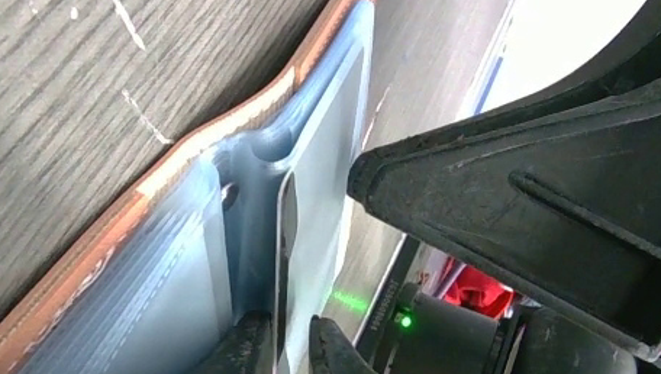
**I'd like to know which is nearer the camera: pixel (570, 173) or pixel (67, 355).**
pixel (67, 355)

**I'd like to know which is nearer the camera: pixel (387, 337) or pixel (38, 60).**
pixel (38, 60)

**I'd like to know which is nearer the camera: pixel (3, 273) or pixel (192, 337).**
pixel (3, 273)

